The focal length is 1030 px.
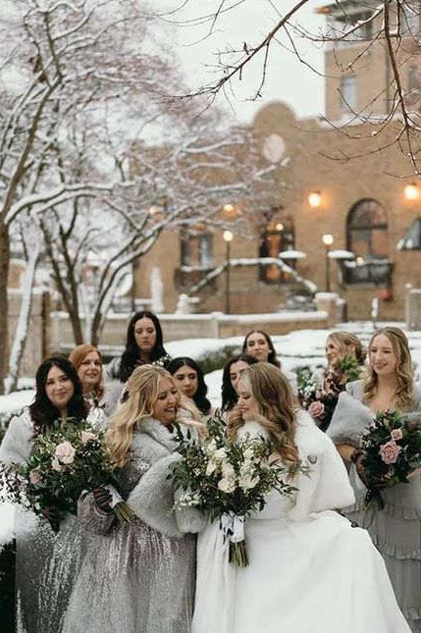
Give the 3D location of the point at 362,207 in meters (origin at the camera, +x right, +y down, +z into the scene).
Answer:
(6.87, -4.92, 46.11)

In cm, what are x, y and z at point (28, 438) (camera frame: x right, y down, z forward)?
(-114, 77, 651)

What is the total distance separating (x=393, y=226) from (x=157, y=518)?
133ft

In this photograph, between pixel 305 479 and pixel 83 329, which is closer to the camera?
pixel 305 479

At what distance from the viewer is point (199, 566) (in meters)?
5.27

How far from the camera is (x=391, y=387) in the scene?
7021 mm

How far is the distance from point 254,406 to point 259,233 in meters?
37.6

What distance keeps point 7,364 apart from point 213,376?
4591mm

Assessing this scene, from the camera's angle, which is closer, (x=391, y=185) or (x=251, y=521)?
(x=251, y=521)

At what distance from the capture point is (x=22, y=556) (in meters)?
6.54

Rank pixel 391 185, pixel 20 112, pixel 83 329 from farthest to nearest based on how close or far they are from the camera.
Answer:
pixel 391 185, pixel 83 329, pixel 20 112

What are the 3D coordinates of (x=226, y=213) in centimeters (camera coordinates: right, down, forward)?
(53, -344, 3420)

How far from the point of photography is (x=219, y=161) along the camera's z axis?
29.4 meters

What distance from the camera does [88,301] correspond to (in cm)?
3065

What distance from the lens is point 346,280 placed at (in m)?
44.5

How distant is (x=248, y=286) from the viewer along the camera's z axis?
150 ft

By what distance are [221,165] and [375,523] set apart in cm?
2037

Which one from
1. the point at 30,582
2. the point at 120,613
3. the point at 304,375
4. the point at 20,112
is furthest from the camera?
the point at 20,112

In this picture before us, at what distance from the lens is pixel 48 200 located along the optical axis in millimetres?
18262

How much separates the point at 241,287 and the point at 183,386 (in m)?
38.0

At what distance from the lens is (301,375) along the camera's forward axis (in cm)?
912

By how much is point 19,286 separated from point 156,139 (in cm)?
1725

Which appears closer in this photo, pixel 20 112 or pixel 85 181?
pixel 20 112
